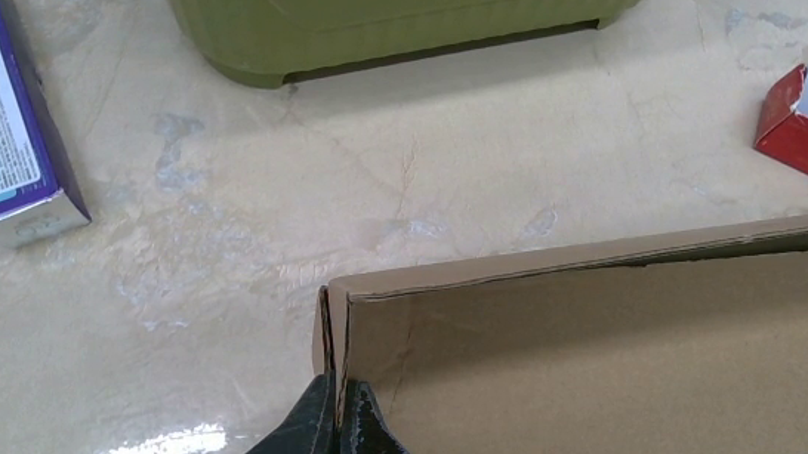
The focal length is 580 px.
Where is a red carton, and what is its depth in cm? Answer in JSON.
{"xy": [798, 132], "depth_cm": 37.6}
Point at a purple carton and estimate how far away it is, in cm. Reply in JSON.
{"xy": [21, 191], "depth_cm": 30.9}
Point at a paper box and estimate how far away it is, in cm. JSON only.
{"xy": [647, 357], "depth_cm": 17.5}
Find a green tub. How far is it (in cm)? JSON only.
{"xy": [271, 6], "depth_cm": 30.4}
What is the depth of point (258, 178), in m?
0.365
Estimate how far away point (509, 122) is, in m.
0.393
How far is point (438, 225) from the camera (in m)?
0.366
